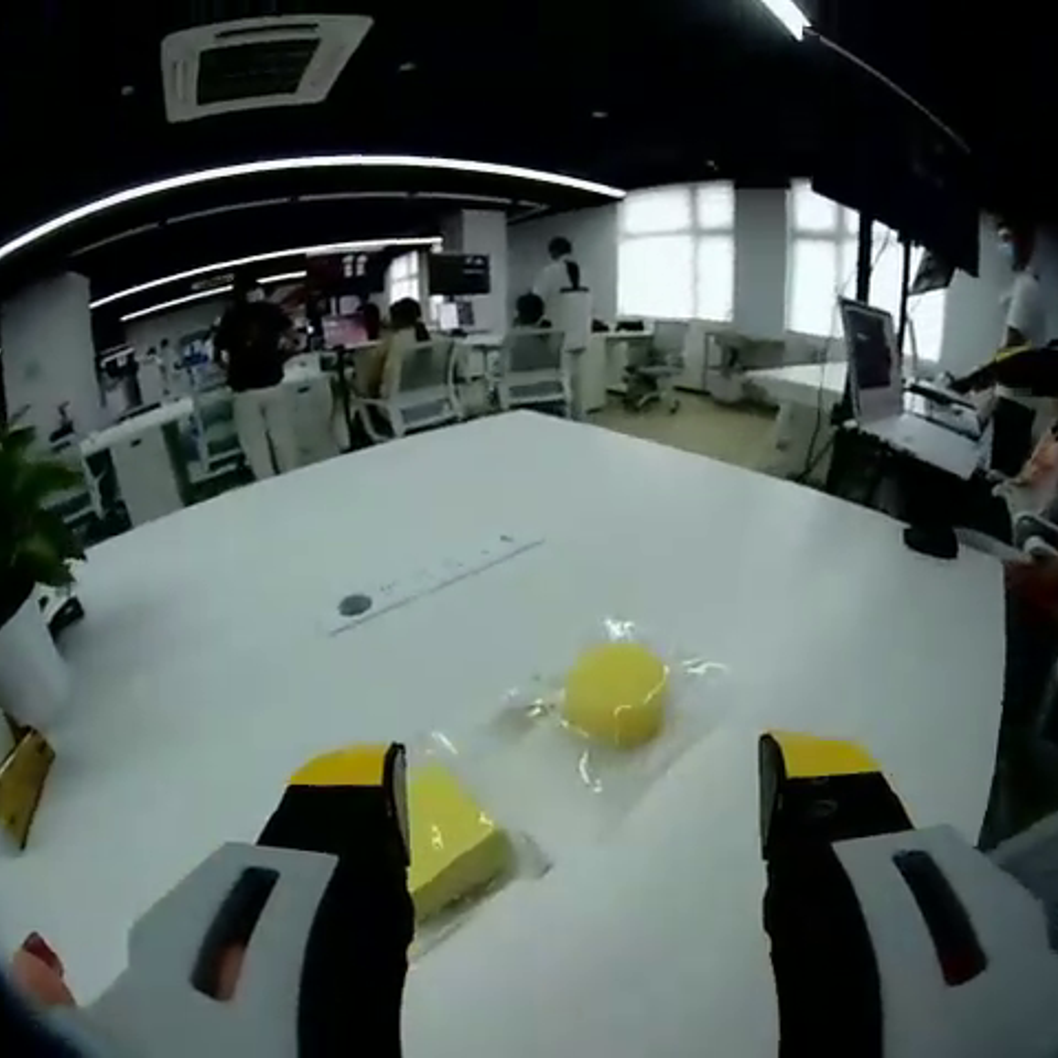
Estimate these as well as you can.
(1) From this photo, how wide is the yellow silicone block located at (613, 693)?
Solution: 6.9 cm
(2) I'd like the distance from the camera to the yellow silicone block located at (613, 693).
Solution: 31.2 cm
